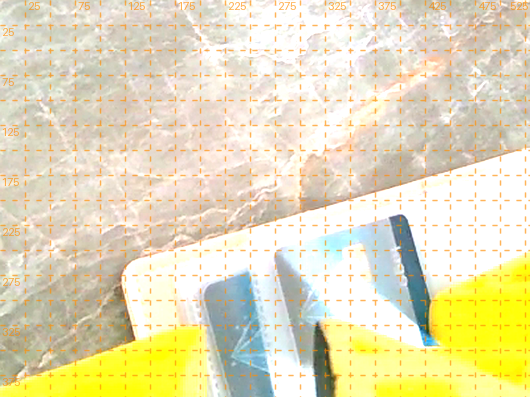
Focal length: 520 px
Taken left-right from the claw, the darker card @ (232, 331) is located 0.7 cm to the left.
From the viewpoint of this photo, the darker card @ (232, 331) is 12.8 cm away.
